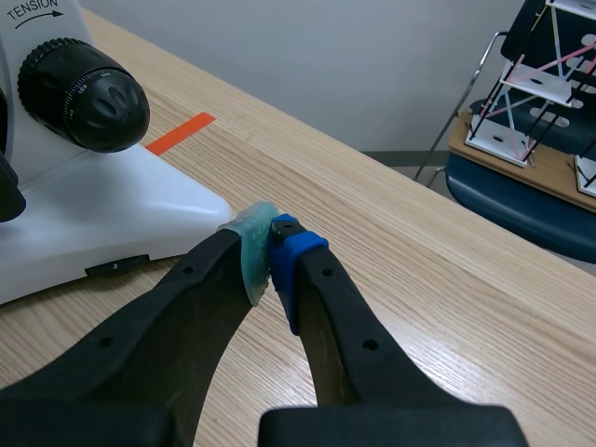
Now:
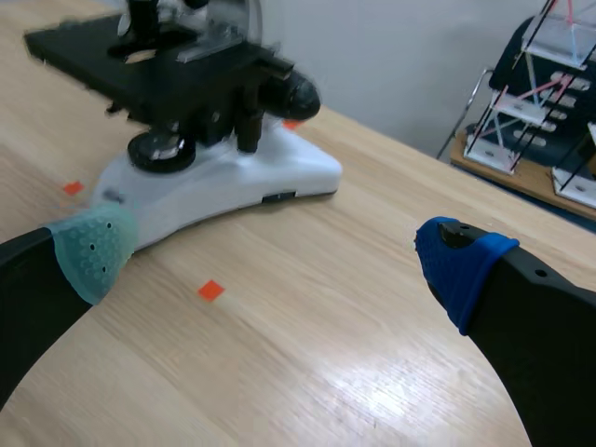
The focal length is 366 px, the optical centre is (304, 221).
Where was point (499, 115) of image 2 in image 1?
[511, 91]
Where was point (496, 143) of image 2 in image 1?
[507, 126]
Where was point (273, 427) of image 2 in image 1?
out of view
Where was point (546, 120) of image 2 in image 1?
[572, 98]
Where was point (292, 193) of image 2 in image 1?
[143, 256]
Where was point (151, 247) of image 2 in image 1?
out of view
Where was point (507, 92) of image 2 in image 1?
[522, 63]
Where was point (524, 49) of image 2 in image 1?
[549, 3]
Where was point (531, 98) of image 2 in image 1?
[554, 69]
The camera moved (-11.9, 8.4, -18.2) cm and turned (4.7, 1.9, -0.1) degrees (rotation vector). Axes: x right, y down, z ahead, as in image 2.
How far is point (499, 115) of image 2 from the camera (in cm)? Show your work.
Match in image 1: (511, 91)
Lens distortion: small
With the camera's turn undone = (511, 91) rotated by (-4.7, -1.9, 0.1) degrees = (491, 126)
Shift in y = 126 - 115 = 11 px
Pixels from centre = 126 - 221 = -95 px
Depth = (focal length * move down - pixels from centre * move ahead) / shift = (366 * 8.4 - (-95) * (-18.2)) / 11 = (3074.4 - 1729) / 11 = 1345.4 / 11 = 122.3 cm
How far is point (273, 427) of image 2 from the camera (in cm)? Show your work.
Match in image 1: out of view, so can't triangulate
Depth ~ 28.6 cm
